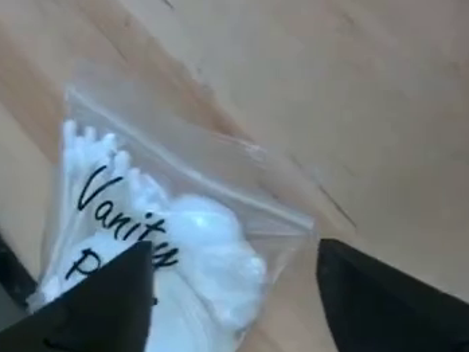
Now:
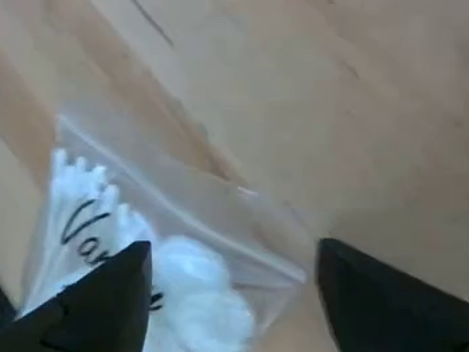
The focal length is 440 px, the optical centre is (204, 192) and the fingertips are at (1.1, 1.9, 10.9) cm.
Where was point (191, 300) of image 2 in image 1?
[205, 254]
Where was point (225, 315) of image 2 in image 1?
[237, 266]
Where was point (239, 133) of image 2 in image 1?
[243, 90]
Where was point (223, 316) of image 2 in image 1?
[236, 268]
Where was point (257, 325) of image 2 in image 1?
[268, 274]
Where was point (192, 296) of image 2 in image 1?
[206, 250]
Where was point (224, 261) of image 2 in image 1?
[234, 215]
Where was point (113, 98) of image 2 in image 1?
[119, 65]
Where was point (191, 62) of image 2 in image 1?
[193, 24]
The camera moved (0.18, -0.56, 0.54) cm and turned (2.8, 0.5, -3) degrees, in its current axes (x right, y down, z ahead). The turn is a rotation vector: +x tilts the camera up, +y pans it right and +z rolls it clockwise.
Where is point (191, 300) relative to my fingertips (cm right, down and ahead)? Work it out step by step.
In image 1: (205, 254)
Lens distortion: small
With the camera's turn undone = (205, 254) rotated by (-2.8, -0.5, 3) degrees = (197, 276)
Disparity in y = 276 − 300 = -24 px
Pixels from centre = 276 − 192 = 84 px
Depth = (focal length × move down − pixels from centre × move ahead) / disparity = (440 × (-0.56) − 84 × 0.54) / (-24) = (-246.4 − 45.36) / (-24) = -291.76 / (-24) = 12.2 cm
Right of the camera = (x − centre x) × depth / focal length = (191 − 204) × 12.2 / 440 = -0.4 cm
Down from the camera = (y − centre y) × depth / focal length = (300 − 192) × 12.2 / 440 = 3.0 cm
From the fingertips = (right, down, depth) − fingertips = (-0.4, 3.0, 12.2) − (1.1, 1.9, 10.9) = (-1.5, 1.1, 1.3) cm
Would closing now pinch that exact spot? maybe
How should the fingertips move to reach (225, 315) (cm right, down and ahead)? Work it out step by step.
In image 1: (237, 266)
Lens distortion: small
With the camera's turn undone = (237, 266) rotated by (-2.8, -0.5, 3) degrees = (229, 290)
Disparity in y = 290 − 315 = -25 px
Pixels from centre = 290 − 192 = 98 px
Depth = (focal length × move down − pixels from centre × move ahead) / disparity = (440 × (-0.56) − 98 × 0.54) / (-25) = (-246.4 − 52.92) / (-25) = -299.32 / (-25) = 12.0 cm
Right of the camera = (x − centre x) × depth / focal length = (225 − 204) × 12.0 / 440 = 0.6 cm
Down from the camera = (y − centre y) × depth / focal length = (315 − 192) × 12.0 / 440 = 3.4 cm
From the fingertips = (right, down, depth) − fingertips = (0.6, 3.4, 12.0) − (1.1, 1.9, 10.9) = (-0.5, 1.5, 1.1) cm
Would closing now pinch that exact spot? maybe
